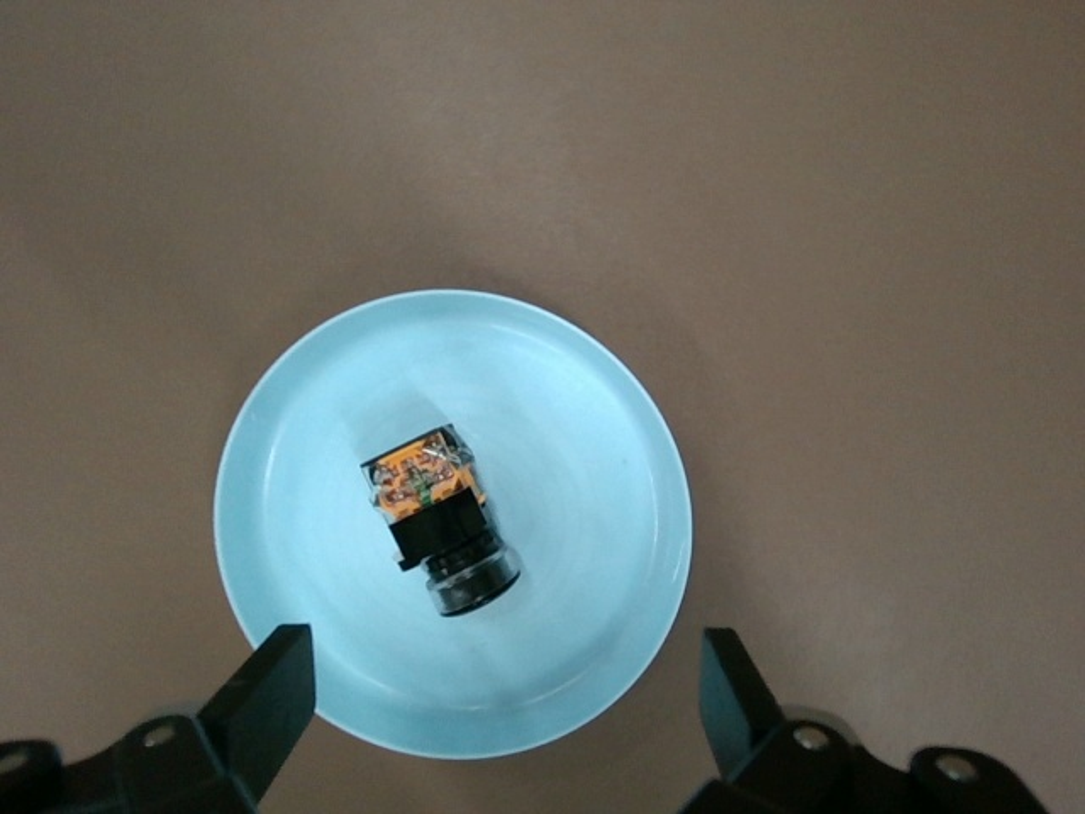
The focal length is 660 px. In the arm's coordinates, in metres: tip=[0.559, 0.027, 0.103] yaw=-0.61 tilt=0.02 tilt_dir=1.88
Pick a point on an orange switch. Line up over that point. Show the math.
Orange switch: at (438, 518)
Going straight down, the gripper lands at: (527, 545)
Gap right in the picture ≈ -0.031 m
Gap up in the picture ≈ 0.018 m
Picture right, in the arm's axes = (cos(yaw), sin(yaw)) = (cos(-0.61), sin(-0.61)) = (0.820, -0.573)
Picture up, in the arm's axes = (-sin(yaw), cos(yaw)) = (0.573, 0.820)
Move = gap right * picture right + gap up * picture up = -0.031 * (0.820, -0.573) + 0.018 * (0.573, 0.820) = (-0.015, 0.033) m
Goal = tip + move = (0.559, 0.027) + (-0.015, 0.033) = (0.544, 0.060) m
Length of the move = sqrt((-0.015)^2 + 0.033^2) = 0.036 m
Already lined up (within 0.02 m)? 0.036 >= 0.02, so no
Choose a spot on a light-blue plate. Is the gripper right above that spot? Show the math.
Light-blue plate: at (577, 423)
Going straight down, the gripper lands at: (527, 545)
Gap right in the picture ≈ 0.021 m
Gap up in the picture ≈ 0.050 m
Picture right, in the arm's axes = (cos(yaw), sin(yaw)) = (cos(-0.61), sin(-0.61)) = (0.820, -0.573)
Picture up, in the arm's axes = (-sin(yaw), cos(yaw)) = (0.573, 0.820)
Move = gap right * picture right + gap up * picture up = 0.021 * (0.820, -0.573) + 0.050 * (0.573, 0.820) = (0.046, 0.029) m
Goal = tip + move = (0.559, 0.027) + (0.046, 0.029) = (0.605, 0.056) m
Length of the move = sqrt(0.046^2 + 0.029^2) = 0.054 m
Lined up (within 0.02 m)? 0.054 >= 0.02, so no
